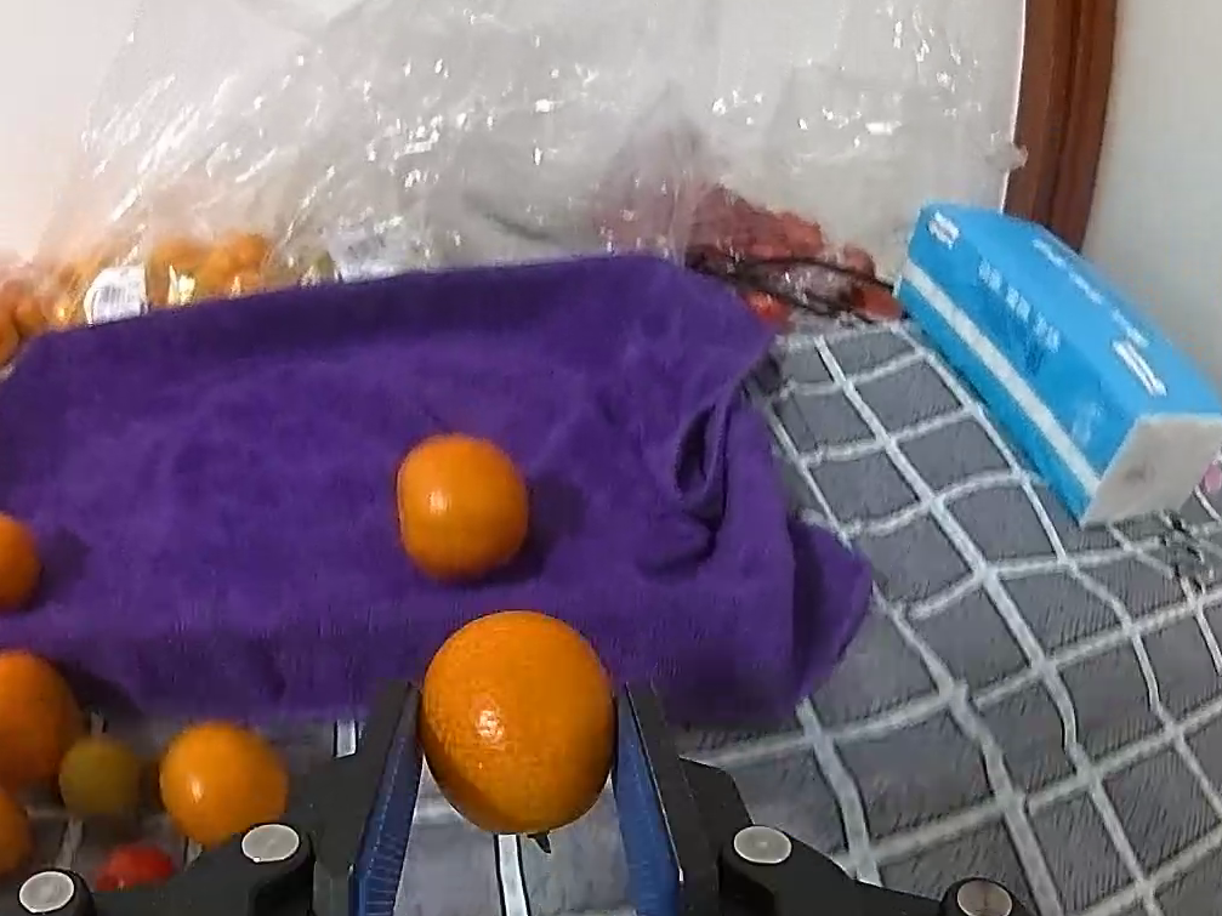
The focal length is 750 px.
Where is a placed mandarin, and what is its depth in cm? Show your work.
Location: (458, 489)
Edge pixels: (456, 435), (469, 578)
Size in pixels = √((469 − 456)² + (578 − 435)²) = 144 px
True size ≈ 4.2 cm
Distance = focal length × true size ÷ size in pixels = 750 × 4.2 ÷ 144 = 21.9 cm
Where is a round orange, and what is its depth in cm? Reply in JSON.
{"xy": [518, 718], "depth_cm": 10.3}
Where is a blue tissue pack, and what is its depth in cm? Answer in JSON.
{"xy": [1106, 407], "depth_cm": 19.8}
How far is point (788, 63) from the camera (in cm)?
40.1
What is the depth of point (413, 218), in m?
0.34
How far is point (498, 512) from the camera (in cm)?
21.5
